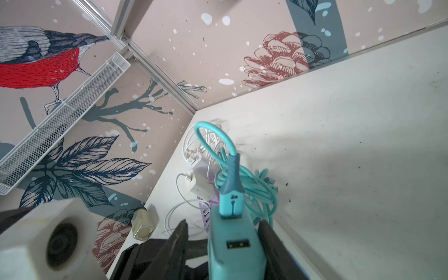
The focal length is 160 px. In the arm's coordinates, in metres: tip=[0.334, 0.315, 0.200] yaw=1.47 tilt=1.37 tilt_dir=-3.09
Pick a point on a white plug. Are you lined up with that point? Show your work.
White plug: at (198, 184)
Spot straight below the gripper: (223, 227)
Gap right in the image ~ -0.142 m
Gap up in the image ~ 0.141 m
Image right, in the arm's axes = (cos(yaw), sin(yaw)) = (cos(1.47), sin(1.47)) = (0.101, 0.995)
Image up, in the arm's axes = (-sin(yaw), cos(yaw)) = (-0.995, 0.101)
Move = gap right * image right + gap up * image up = -0.142 * (0.101, 0.995) + 0.141 * (-0.995, 0.101) = (-0.155, -0.127) m
New position = tip + move = (0.334, 0.315) + (-0.155, -0.127) = (0.179, 0.188) m
Length of the move = sqrt((-0.155)**2 + (-0.127)**2) = 0.200 m
Lined up (within 0.02 m)? 0.200 >= 0.02, so no
